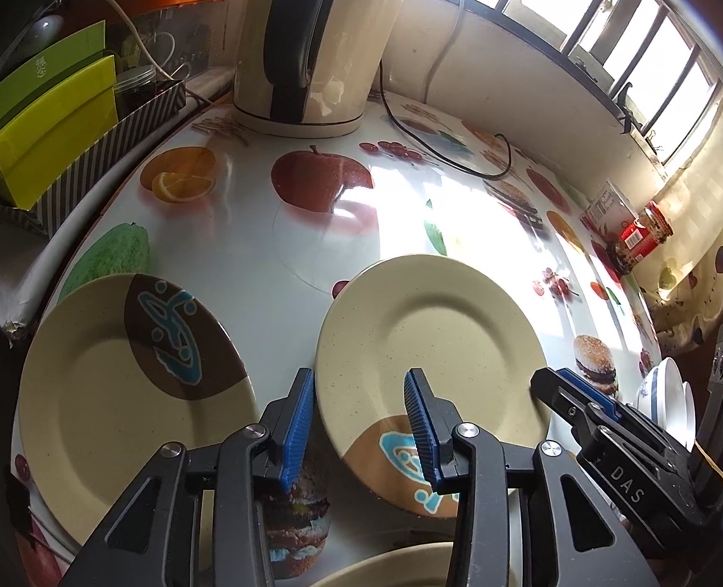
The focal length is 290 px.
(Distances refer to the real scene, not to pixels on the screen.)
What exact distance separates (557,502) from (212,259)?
0.602ft

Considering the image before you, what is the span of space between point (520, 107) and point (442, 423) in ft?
1.756

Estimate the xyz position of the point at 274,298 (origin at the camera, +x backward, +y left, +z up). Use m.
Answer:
(-0.147, 0.047, -0.003)

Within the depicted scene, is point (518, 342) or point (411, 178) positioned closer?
point (518, 342)

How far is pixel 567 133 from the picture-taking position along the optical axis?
0.376m

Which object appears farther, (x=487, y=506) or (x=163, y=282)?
(x=163, y=282)

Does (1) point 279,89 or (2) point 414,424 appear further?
(1) point 279,89

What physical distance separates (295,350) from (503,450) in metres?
0.104

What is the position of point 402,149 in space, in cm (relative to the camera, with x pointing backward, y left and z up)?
(-26.8, -4.3, 15.0)

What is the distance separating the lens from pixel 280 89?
18.5cm

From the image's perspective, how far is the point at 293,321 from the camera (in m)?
0.144

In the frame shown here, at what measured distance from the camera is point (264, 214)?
6.87 inches

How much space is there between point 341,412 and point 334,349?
0.092 feet

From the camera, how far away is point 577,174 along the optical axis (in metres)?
0.437

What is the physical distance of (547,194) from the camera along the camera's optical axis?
0.357 m

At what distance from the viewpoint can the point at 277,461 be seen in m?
0.066

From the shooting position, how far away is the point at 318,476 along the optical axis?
0.109 m

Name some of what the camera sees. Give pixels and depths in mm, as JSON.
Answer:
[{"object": "fruit-printed table", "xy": [248, 234], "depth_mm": 163}]
